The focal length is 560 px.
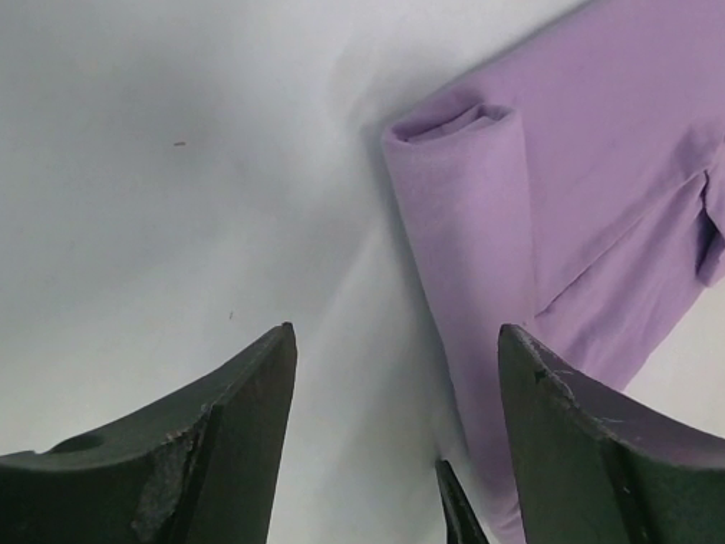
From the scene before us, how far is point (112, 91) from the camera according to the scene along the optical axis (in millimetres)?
147

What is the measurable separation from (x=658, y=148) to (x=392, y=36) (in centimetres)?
18.4

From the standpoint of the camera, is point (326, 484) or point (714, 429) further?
point (714, 429)

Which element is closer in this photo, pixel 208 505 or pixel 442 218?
pixel 208 505

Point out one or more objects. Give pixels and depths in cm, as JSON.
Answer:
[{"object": "bare worktop", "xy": [154, 95], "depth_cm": 15.3}]

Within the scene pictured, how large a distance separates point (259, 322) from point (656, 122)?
23.4 centimetres

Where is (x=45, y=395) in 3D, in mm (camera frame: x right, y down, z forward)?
(-86, 34, 158)

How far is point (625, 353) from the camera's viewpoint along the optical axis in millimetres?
329

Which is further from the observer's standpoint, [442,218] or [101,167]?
[442,218]

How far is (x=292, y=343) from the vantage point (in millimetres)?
150

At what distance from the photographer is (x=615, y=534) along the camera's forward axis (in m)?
0.068

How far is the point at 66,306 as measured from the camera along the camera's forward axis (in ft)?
0.509

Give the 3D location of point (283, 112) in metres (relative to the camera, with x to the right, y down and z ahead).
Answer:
(-0.024, -0.049, 0.175)

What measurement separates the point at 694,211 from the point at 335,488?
267 mm

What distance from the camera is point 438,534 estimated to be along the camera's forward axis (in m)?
0.285

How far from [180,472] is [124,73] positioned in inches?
4.41

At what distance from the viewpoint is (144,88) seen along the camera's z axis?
0.151 metres

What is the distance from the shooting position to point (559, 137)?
24.6cm
